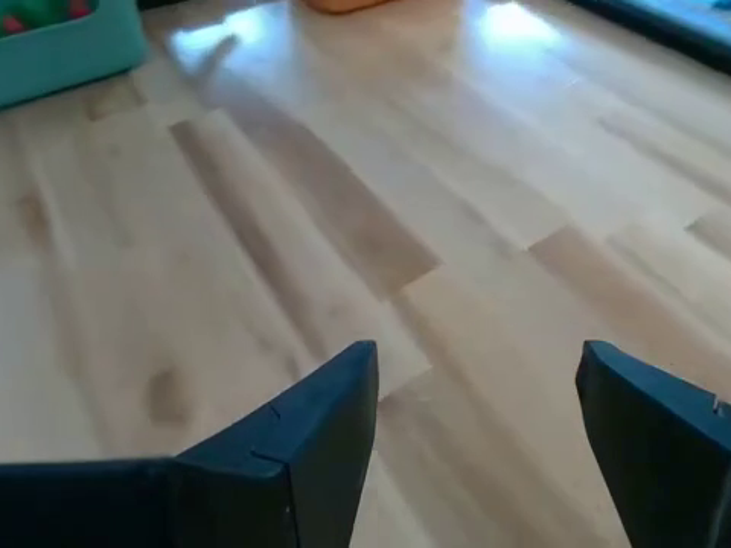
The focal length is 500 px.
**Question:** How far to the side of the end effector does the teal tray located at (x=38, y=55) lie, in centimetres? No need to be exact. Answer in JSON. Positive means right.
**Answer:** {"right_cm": -30}

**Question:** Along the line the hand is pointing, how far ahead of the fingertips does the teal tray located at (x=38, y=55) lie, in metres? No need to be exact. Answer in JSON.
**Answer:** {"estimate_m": 0.30}

